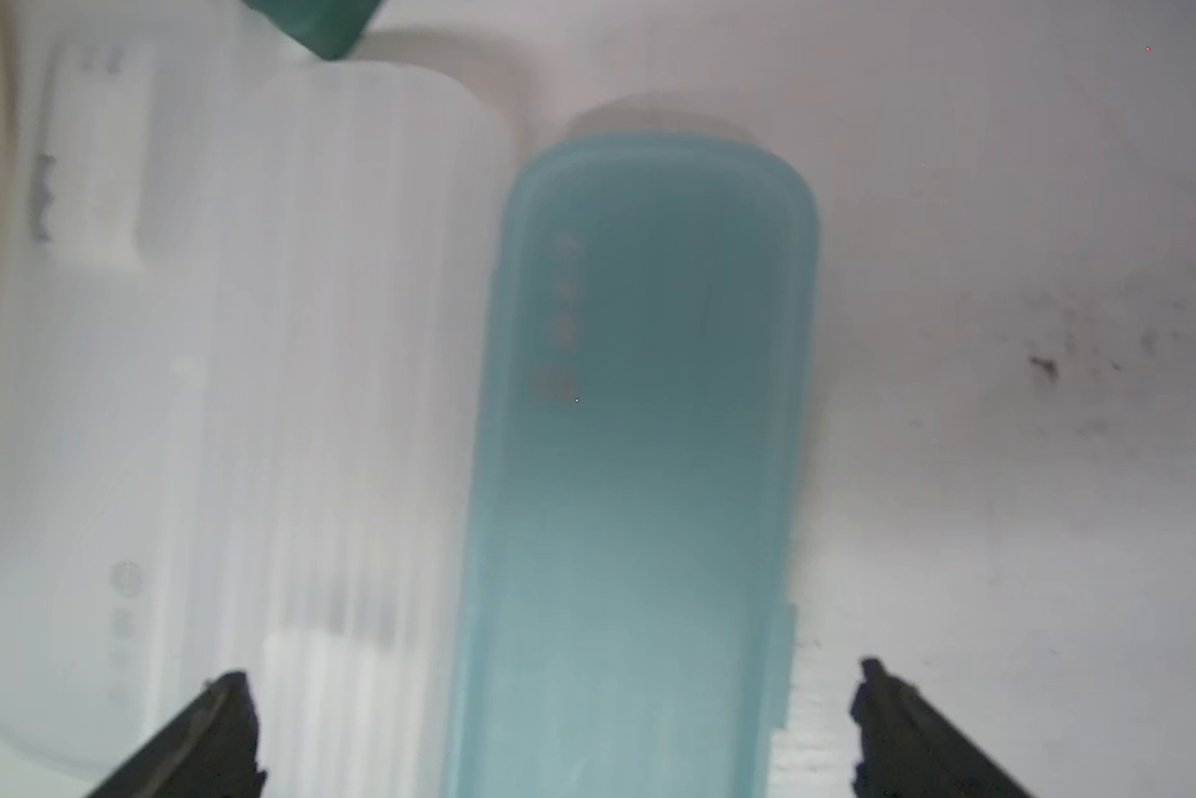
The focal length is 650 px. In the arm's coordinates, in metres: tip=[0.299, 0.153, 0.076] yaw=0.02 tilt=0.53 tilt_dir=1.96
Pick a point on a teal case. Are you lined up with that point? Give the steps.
Teal case: at (638, 447)
Spot straight below the gripper: (602, 565)
Error right in the image ≈ 0.010 m
Error up in the image ≈ 0.028 m
Image right, in the arm's axes = (cos(yaw), sin(yaw)) = (cos(0.02), sin(0.02)) = (1.000, 0.020)
Image up, in the arm's axes = (-sin(yaw), cos(yaw)) = (-0.020, 1.000)
Move = error right · image right + error up · image up = 0.010 · (1.000, 0.020) + 0.028 · (-0.020, 1.000) = (0.009, 0.028) m
Goal = tip + move = (0.299, 0.153) + (0.009, 0.028) = (0.308, 0.181) m
Distance to move = √(0.009² + 0.028²) = 0.029 m
Lined up (within 0.02 m)? 0.029 ≥ 0.02, so no
